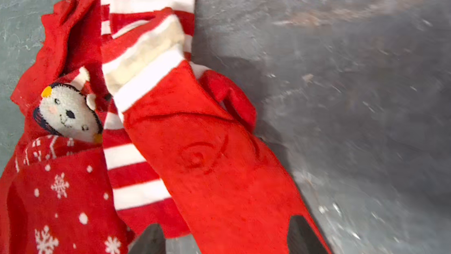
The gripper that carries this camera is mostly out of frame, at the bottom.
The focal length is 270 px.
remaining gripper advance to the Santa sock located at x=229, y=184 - 8 centimetres
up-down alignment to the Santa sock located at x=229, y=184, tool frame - down 5 centimetres
